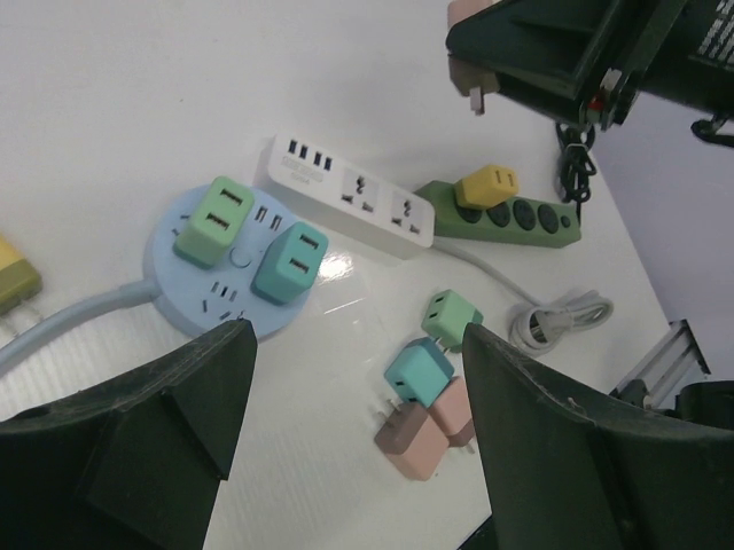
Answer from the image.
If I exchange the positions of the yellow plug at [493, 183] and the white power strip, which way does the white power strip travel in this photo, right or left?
right
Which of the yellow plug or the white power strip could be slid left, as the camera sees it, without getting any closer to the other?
the white power strip
